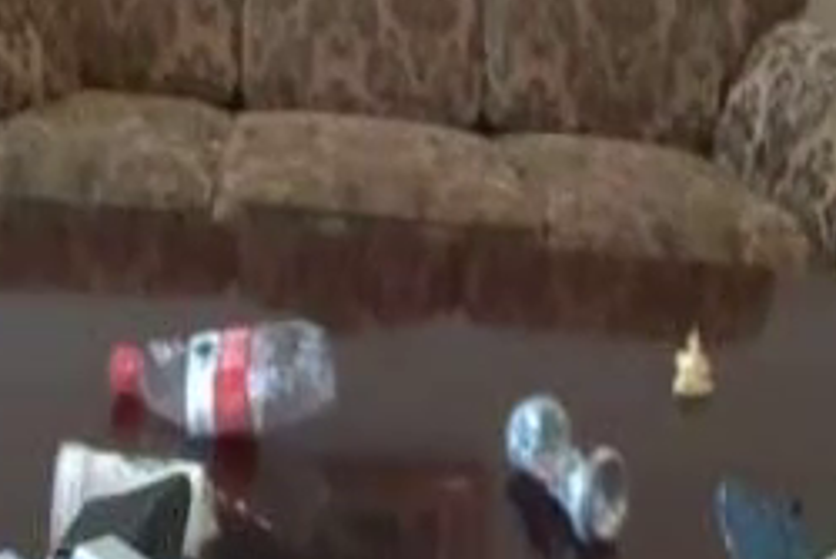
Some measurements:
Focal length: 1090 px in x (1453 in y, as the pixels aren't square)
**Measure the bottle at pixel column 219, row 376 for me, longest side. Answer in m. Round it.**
0.21

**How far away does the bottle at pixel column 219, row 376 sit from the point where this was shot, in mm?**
930

